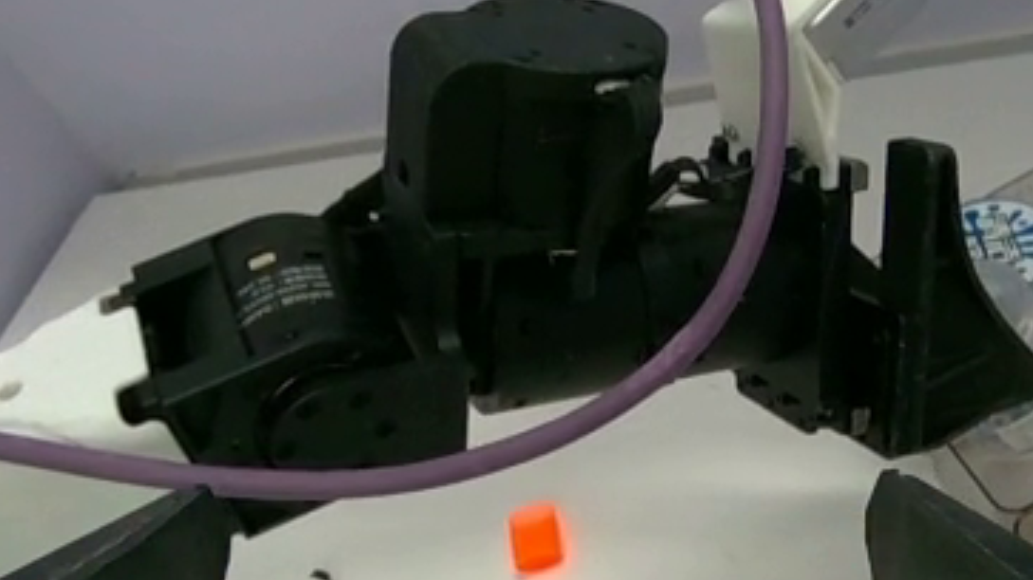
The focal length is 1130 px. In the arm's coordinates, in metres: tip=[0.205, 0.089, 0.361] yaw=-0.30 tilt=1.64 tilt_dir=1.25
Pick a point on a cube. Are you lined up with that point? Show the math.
Cube: pixel (539, 541)
Where the gripper would land, going straight down: below the picture
Error right in the picture ≈ -0.154 m
Error up in the picture ≈ 0.243 m
Picture right, in the arm's axes = (cos(yaw), sin(yaw)) = (cos(-0.30), sin(-0.30)) = (0.955, -0.296)
Picture up, in the arm's axes = (-sin(yaw), cos(yaw)) = (0.296, 0.955)
Move = error right × picture right + error up × picture up = -0.154 × (0.955, -0.296) + 0.243 × (0.296, 0.955) = (-0.075, 0.278) m
Target = tip + move = (0.205, 0.089) + (-0.075, 0.278) = (0.130, 0.367) m
Length of the move = √((-0.075)² + 0.278²) = 0.288 m
Lined up (within 0.02 m)? 0.288 ≥ 0.02, so no
